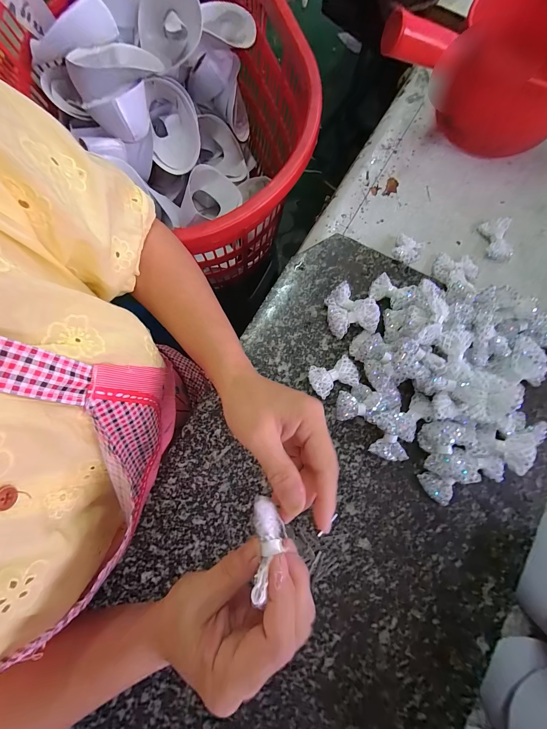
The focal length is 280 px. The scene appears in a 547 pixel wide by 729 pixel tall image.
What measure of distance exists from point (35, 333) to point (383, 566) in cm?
36.1

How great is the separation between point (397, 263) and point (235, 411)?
0.973 feet

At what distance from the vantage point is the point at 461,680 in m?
0.270

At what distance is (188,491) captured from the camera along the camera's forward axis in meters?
0.307

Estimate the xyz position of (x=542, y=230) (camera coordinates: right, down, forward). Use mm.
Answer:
(379, -189, 394)

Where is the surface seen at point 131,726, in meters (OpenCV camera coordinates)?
(-0.135, 0.344, 0.266)

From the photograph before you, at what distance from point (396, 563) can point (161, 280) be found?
365 millimetres

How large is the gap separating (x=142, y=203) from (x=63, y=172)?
6.8 centimetres

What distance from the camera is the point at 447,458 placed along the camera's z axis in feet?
0.940

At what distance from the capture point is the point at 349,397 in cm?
30.6

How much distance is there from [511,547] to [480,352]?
20.7 centimetres

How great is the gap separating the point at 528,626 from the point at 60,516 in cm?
45.9

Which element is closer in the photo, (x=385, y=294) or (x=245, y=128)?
(x=385, y=294)

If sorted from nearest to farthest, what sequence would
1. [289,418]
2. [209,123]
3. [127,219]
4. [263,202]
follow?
[289,418] → [127,219] → [263,202] → [209,123]

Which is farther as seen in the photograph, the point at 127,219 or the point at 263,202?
the point at 263,202

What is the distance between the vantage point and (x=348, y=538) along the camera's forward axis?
29.6 cm

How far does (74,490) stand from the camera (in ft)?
0.645

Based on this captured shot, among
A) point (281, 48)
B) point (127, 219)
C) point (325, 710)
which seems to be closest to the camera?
point (127, 219)

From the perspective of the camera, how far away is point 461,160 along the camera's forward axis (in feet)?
1.364

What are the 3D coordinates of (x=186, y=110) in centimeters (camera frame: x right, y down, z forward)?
(-16.8, -49.0, 54.0)

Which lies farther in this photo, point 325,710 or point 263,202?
point 263,202

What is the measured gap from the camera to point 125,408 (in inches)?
8.18

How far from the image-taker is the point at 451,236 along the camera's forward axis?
1.273ft
